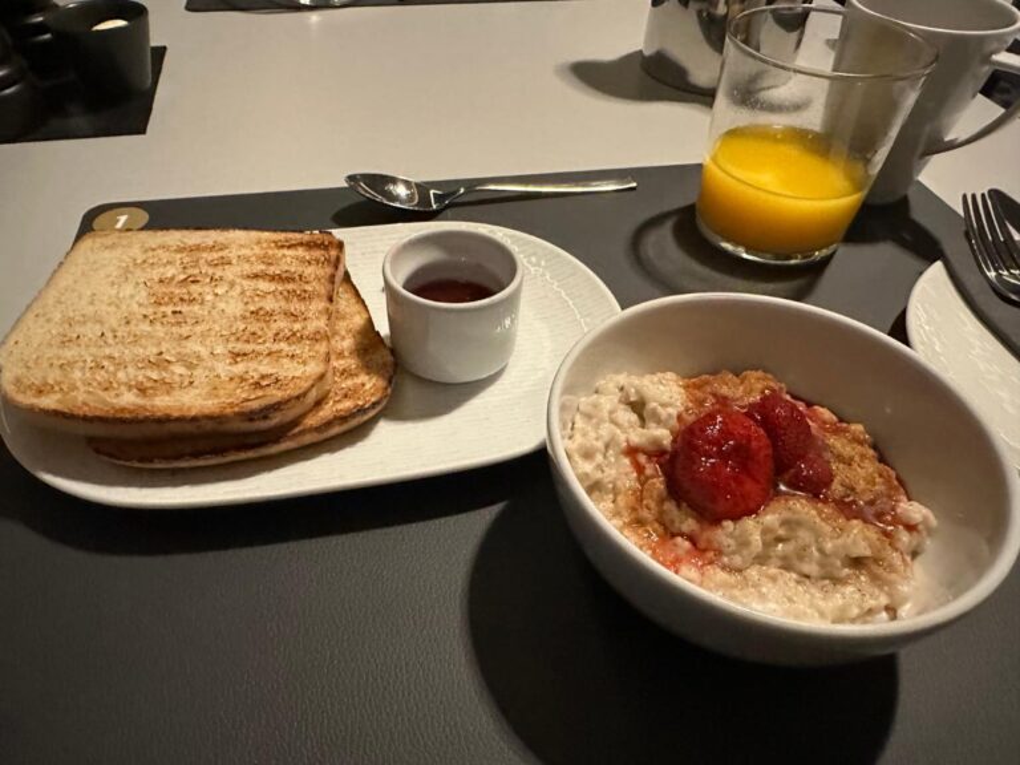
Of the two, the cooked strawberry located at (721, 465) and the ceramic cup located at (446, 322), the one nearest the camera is the cooked strawberry.
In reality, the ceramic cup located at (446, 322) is 57 millimetres wide.
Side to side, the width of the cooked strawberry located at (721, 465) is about 31 millimetres.
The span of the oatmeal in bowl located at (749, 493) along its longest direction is 111 millimetres.
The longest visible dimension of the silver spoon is 137 millimetres.
